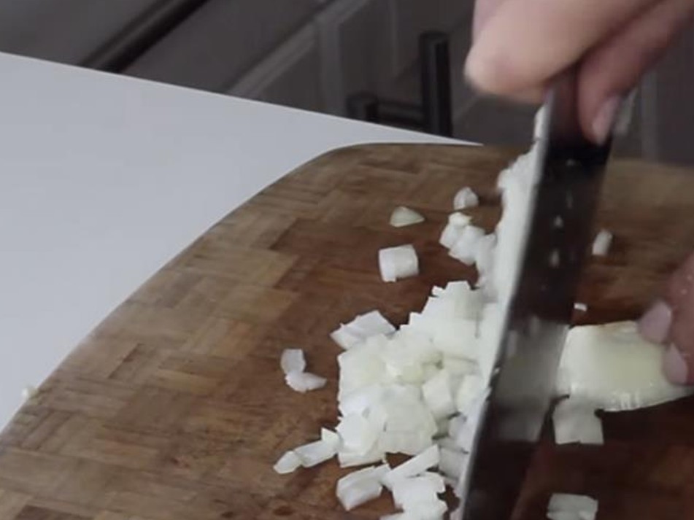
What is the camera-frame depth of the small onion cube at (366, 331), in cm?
97.7
